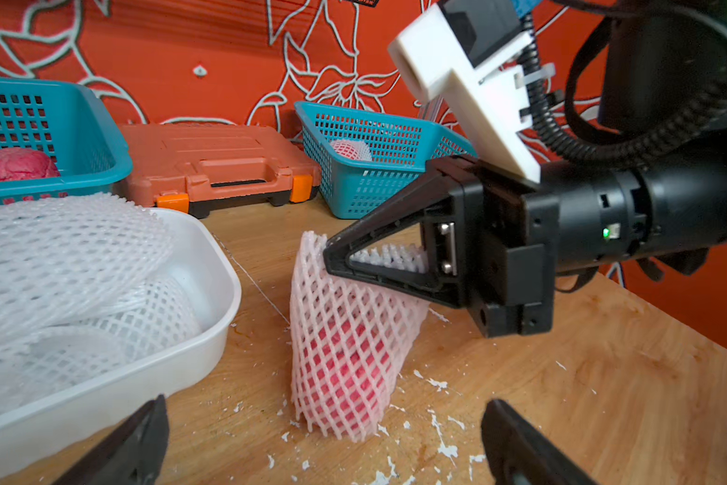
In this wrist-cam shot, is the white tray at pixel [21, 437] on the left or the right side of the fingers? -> left
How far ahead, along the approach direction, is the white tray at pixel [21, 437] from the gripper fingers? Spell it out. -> four centimetres
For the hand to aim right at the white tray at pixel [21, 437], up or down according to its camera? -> down
